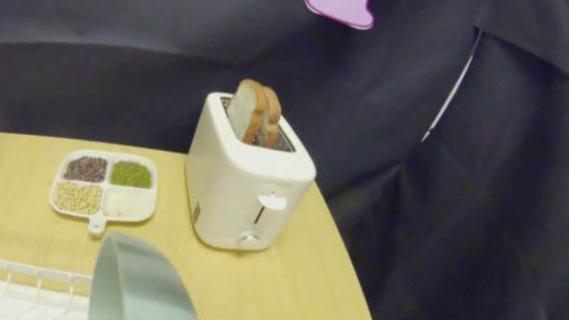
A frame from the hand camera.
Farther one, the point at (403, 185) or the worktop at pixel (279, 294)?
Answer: The point at (403, 185)
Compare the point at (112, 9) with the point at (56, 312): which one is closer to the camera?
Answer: The point at (56, 312)
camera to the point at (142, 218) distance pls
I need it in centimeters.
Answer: 41.5 centimeters
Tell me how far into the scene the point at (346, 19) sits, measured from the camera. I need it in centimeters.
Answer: 62.0 centimeters
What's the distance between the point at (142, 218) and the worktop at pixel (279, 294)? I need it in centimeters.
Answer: 23.3 centimeters
